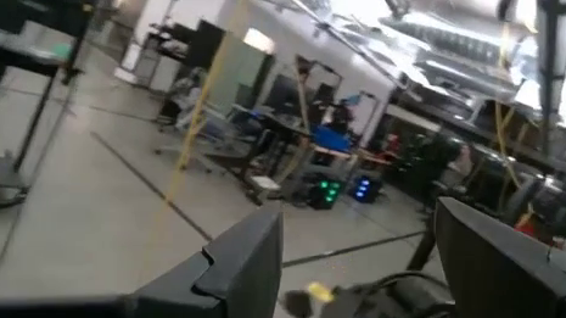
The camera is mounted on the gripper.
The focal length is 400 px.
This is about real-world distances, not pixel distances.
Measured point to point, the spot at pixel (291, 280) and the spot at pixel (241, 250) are 3.26 m apart.
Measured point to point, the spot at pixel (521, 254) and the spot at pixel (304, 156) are 4.83 m apart.
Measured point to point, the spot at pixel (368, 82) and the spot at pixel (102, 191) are 3.65 m apart.
